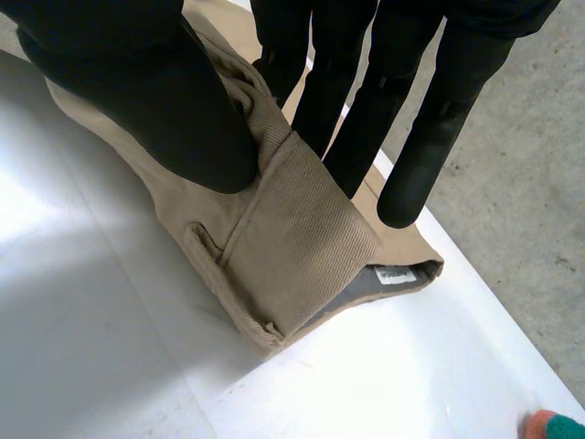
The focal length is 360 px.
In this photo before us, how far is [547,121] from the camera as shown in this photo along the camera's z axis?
1.671 ft

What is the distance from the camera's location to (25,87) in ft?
0.620

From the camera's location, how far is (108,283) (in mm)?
158

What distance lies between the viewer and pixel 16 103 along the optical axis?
180mm

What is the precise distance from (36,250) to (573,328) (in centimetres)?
67.0

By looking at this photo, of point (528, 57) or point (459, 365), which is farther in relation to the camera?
point (528, 57)

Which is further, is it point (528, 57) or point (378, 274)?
point (528, 57)

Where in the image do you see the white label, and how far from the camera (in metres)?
(395,273), 0.342 metres

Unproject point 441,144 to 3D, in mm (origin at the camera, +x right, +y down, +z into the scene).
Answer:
(52, -25, 122)

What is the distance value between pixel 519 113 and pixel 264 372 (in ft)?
1.778

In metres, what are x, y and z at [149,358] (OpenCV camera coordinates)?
(-0.059, 0.060, 0.150)

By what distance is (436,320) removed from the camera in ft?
1.165

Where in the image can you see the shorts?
(302, 248)

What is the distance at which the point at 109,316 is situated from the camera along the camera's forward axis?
149 mm

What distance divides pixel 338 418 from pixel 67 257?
0.525 feet

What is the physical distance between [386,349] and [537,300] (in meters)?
0.422

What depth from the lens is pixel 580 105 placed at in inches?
19.19

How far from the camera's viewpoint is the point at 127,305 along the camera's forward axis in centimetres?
15.7
